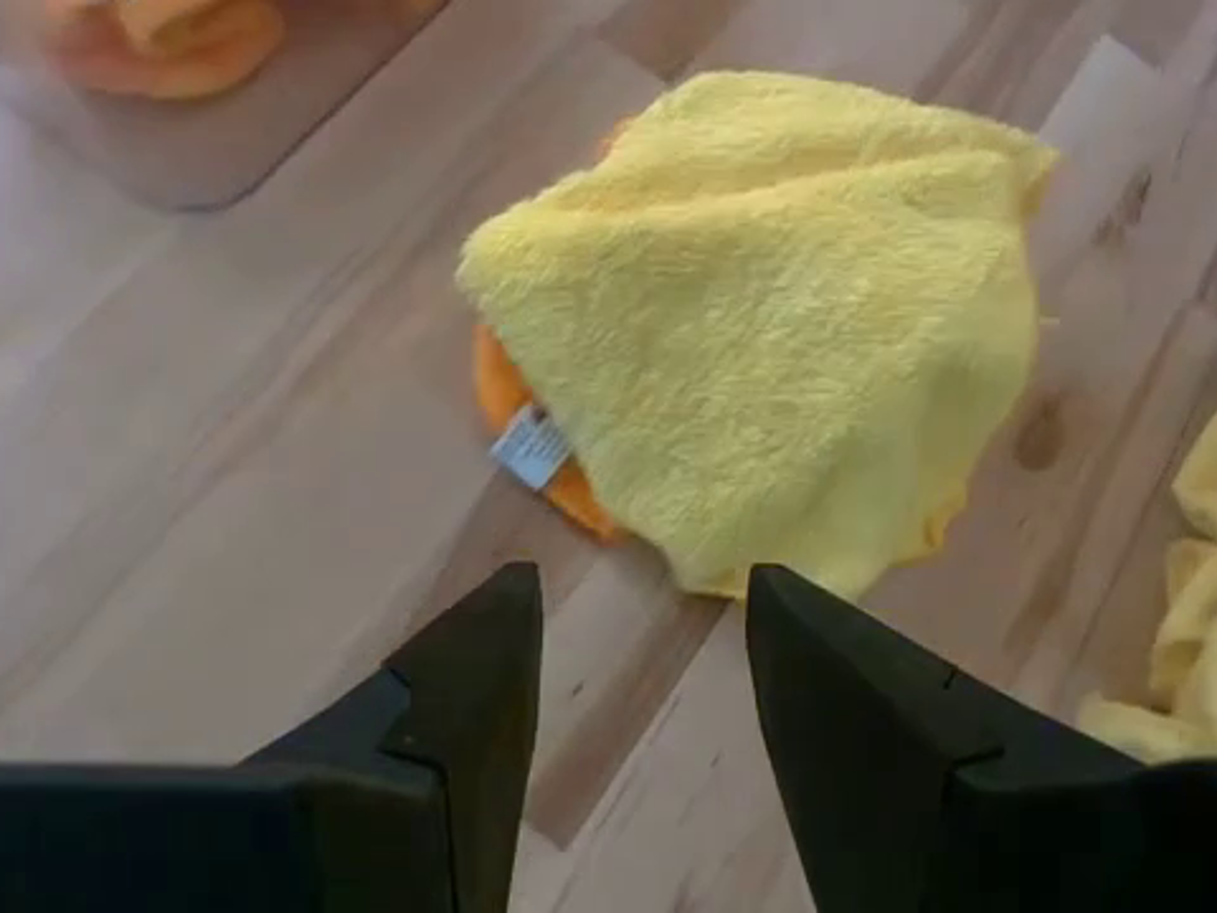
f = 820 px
The real-world width of the crumpled yellow towel is close to 0.170m.
The crumpled yellow towel appears at a camera distance of 0.235m.
